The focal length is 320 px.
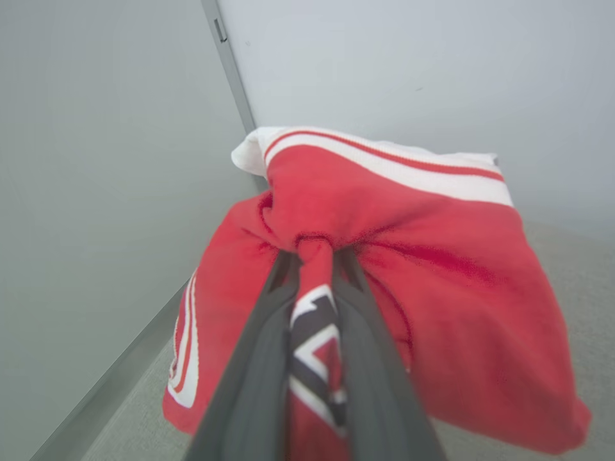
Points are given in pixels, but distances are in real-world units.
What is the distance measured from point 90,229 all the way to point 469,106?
1.881 feet

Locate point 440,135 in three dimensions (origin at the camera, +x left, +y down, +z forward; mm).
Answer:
(-207, -149, 470)

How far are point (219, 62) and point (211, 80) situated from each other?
3.6 cm

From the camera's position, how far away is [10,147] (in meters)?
0.364

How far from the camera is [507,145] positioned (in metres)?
0.421

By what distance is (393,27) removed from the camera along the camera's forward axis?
0.402m

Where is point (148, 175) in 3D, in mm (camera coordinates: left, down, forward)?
(257, -90, 522)

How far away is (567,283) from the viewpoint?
0.273 meters

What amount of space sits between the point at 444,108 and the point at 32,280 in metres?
0.615

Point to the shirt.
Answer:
(435, 269)

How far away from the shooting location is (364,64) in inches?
18.23

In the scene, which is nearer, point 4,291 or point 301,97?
point 4,291

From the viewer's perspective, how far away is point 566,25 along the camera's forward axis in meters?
0.297

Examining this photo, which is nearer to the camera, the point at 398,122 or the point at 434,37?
the point at 434,37

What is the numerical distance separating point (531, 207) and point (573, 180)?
0.074 meters

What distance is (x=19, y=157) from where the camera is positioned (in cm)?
37.4

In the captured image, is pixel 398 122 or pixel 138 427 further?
pixel 398 122

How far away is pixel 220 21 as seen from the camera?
0.527 meters
